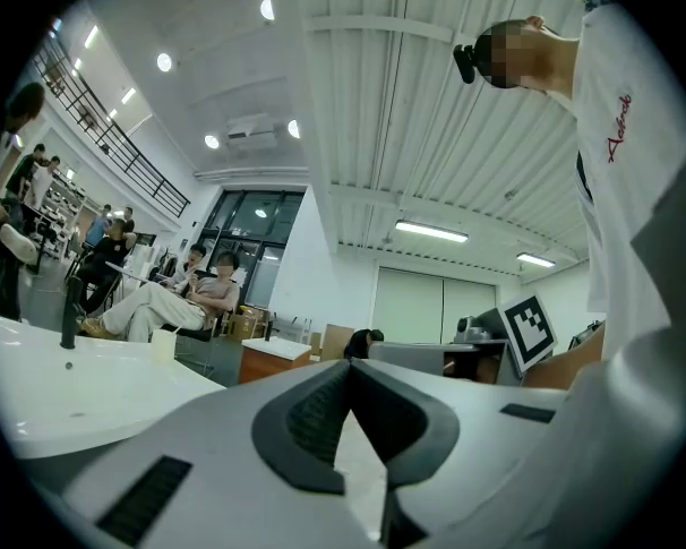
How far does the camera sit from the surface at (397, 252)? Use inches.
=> 155.6 inches.
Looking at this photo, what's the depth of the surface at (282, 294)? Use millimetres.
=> 3747 millimetres.
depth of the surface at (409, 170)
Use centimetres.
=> 176.4 centimetres.
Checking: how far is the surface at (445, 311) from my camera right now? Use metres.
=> 3.697 metres.
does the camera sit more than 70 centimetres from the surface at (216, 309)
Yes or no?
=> Yes.
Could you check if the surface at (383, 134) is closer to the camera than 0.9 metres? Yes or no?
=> No.
